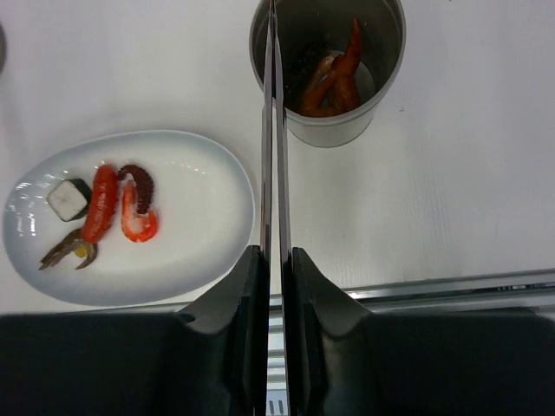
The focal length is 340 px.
Q: Which object has the larger distance to the gripper's fingertips, the white square or the white oval plate near x=217, y=173?
A: The white square
Q: Should the red sausage go left or right, in this view, to end up in line with the gripper?
A: Right
Q: Is it more than 5.1 in in a straight line from the gripper's fingertips to the shrimp?
A: Yes
